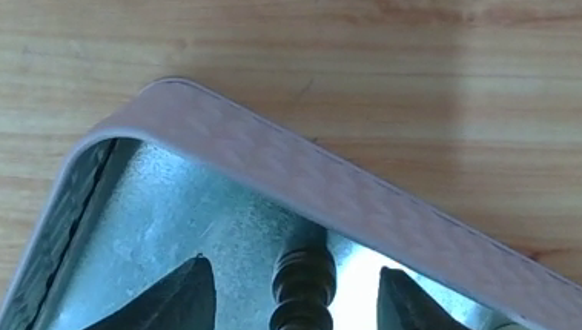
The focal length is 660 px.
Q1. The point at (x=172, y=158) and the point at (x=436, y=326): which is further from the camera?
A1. The point at (x=172, y=158).

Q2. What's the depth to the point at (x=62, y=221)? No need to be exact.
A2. 15 cm.

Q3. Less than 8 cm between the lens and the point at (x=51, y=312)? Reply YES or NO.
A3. NO.

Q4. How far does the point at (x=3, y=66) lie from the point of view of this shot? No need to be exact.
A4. 17 cm.

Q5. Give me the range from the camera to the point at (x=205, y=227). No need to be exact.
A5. 18 cm.

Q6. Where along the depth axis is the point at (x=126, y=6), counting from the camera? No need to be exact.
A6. 17 cm.

